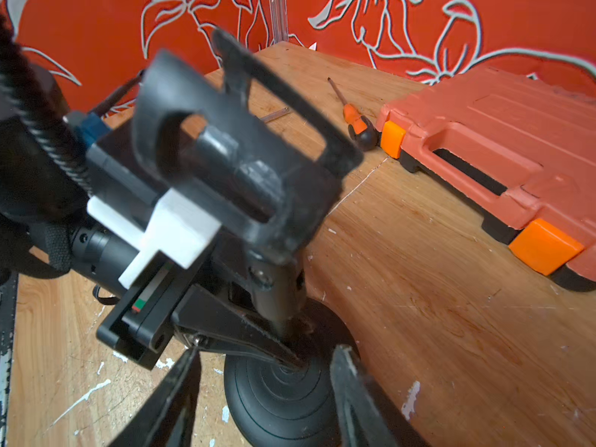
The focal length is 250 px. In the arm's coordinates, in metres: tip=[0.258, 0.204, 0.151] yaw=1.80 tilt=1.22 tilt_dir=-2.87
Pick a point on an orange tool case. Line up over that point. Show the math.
Orange tool case: pixel (530, 146)
Where the gripper would land: (289, 413)
Gap right in the picture ≈ 0.257 m
Gap up in the picture ≈ 0.196 m
Picture right, in the arm's axes = (cos(yaw), sin(yaw)) = (cos(1.80), sin(1.80)) = (-0.227, 0.974)
Picture up, in the arm's axes = (-sin(yaw), cos(yaw)) = (-0.974, -0.227)
Move = gap right × picture right + gap up × picture up = 0.257 × (-0.227, 0.974) + 0.196 × (-0.974, -0.227) = (-0.249, 0.206) m
Target = tip + move = (0.258, 0.204) + (-0.249, 0.206) = (0.009, 0.410) m
Distance to move = √((-0.249)² + 0.206²) = 0.323 m
Lined up to begin with (within 0.02 m)? 0.323 ≥ 0.02, so no
